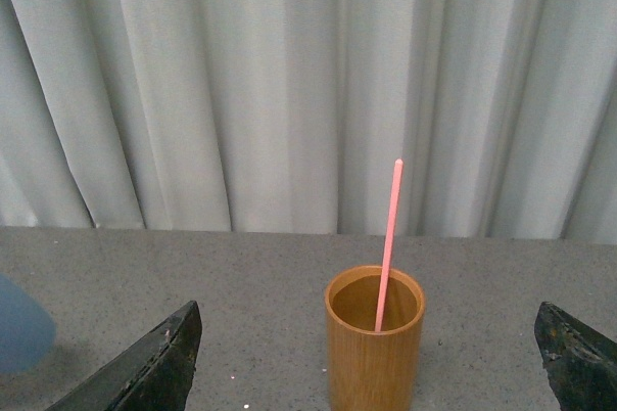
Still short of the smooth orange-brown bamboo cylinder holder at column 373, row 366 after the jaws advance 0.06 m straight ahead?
yes
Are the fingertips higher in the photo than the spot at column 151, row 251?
No.
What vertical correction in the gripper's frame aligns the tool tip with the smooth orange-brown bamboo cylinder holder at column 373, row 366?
It's 0.184 m down.
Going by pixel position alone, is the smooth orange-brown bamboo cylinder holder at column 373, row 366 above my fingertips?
No.
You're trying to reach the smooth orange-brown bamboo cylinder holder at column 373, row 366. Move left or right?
The smooth orange-brown bamboo cylinder holder at column 373, row 366? right.
